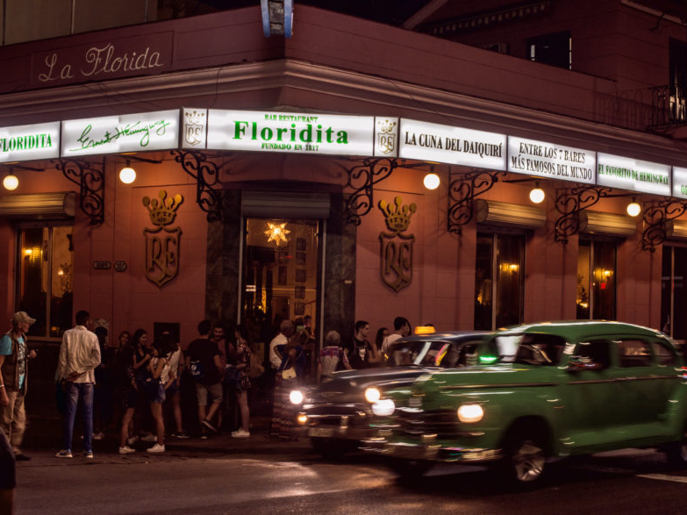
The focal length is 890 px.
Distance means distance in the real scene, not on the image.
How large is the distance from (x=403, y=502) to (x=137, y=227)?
31.0ft

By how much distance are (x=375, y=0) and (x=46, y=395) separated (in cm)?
1215

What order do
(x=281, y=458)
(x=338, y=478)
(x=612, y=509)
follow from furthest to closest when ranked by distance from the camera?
(x=281, y=458), (x=338, y=478), (x=612, y=509)

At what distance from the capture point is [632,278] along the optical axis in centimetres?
2037

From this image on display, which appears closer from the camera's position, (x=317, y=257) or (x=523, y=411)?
(x=523, y=411)

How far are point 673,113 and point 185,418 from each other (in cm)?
1296

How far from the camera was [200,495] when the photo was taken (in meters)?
8.94

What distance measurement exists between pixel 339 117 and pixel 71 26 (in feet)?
26.0

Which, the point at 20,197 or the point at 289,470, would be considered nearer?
the point at 289,470

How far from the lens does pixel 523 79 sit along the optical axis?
697 inches

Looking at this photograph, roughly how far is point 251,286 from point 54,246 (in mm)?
4562

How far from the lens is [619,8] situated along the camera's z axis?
19546mm

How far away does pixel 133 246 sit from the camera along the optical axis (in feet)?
53.9

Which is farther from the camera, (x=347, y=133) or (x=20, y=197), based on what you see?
(x=20, y=197)

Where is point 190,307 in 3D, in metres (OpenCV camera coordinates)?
(-2.70, 0.88, 15.79)

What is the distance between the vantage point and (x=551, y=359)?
9.93m

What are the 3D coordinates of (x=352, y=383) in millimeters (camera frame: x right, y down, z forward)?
(106, 1524, 10742)

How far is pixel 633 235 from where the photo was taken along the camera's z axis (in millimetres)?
20444

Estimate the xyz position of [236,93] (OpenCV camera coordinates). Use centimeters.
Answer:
(-182, -278, 1513)

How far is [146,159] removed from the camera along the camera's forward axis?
15908mm

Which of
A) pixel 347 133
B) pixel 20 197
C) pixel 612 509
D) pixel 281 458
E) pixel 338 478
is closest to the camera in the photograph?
pixel 612 509

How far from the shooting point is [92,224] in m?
16.8

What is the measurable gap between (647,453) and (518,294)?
668cm
